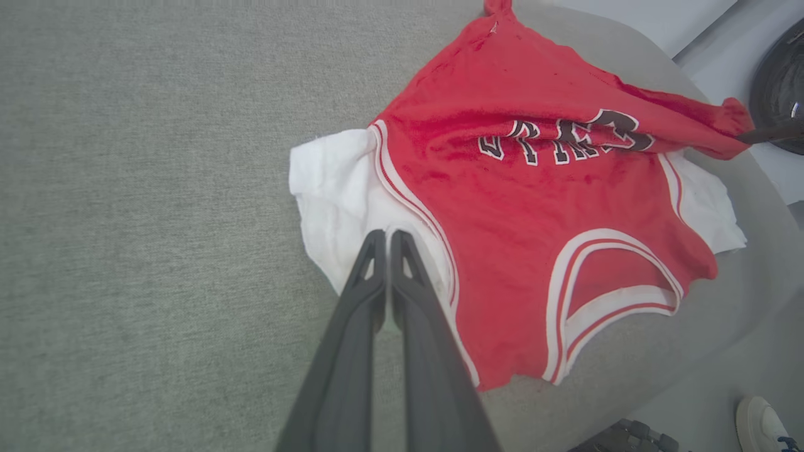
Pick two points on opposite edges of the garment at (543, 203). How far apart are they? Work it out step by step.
Real size ~ 25.4 cm
Opposite edges: (434, 59), (627, 315)
Apparent size = sqrt((627 - 434)**2 + (315 - 59)**2) = 321 px
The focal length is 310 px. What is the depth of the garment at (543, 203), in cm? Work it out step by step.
Distance from the camera = focal length * real size / apparent size = 310 * 25.4 / 321 = 24.5 cm
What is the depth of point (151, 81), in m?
0.183
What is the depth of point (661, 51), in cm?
51.8
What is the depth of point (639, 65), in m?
0.425
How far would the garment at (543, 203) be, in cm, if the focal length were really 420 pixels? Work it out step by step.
Distance from the camera = focal length * real size / apparent size = 420 * 25.4 / 321 = 33.2 cm
